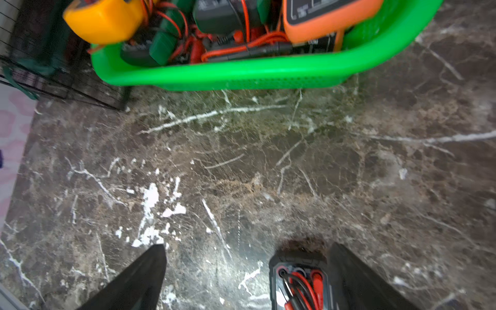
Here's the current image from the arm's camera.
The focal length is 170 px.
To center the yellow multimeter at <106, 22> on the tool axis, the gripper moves 5.5 inches left and 4.8 inches up.
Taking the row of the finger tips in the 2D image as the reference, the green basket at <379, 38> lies above it.
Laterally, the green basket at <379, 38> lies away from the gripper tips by 3.7 inches right.
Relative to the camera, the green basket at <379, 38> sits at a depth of 4.9 inches.
